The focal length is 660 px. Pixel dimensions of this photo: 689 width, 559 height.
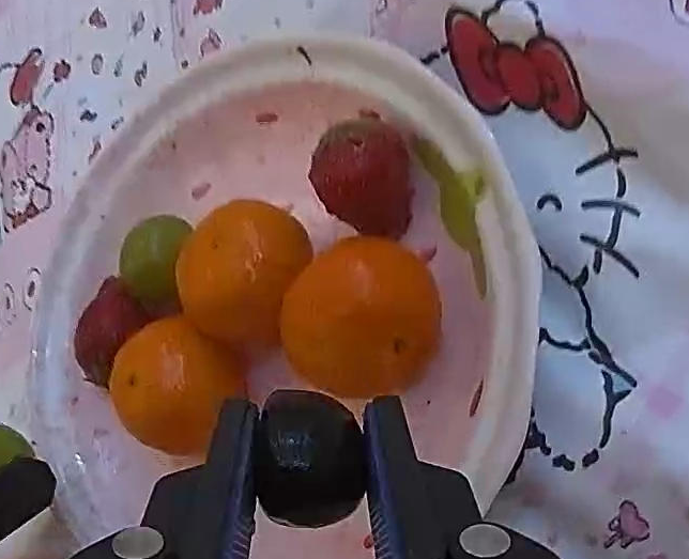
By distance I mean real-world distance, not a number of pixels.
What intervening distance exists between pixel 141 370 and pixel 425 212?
9.8 centimetres

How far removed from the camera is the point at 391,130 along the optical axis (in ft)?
0.605

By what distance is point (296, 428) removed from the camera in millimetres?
112

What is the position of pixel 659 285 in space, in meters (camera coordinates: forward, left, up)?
(0.149, -0.077, -0.002)

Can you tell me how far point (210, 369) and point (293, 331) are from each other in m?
0.040

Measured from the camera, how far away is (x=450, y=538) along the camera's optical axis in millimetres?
81

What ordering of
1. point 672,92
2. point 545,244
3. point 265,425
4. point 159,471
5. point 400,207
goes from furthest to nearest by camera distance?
1. point 159,471
2. point 400,207
3. point 545,244
4. point 672,92
5. point 265,425

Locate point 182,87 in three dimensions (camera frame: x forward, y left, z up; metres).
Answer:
(0.234, 0.060, 0.072)

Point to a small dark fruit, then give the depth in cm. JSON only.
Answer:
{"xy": [307, 467], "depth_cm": 10.9}

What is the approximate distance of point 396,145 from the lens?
183mm

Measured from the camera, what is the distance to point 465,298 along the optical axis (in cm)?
17.6

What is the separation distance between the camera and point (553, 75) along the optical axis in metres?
0.162

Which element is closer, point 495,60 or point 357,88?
point 495,60

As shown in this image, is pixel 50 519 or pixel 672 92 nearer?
pixel 672 92

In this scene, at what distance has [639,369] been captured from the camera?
147 millimetres

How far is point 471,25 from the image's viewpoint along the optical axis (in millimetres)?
175

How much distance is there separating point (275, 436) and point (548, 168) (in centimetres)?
10.5

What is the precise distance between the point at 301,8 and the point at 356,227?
0.089m
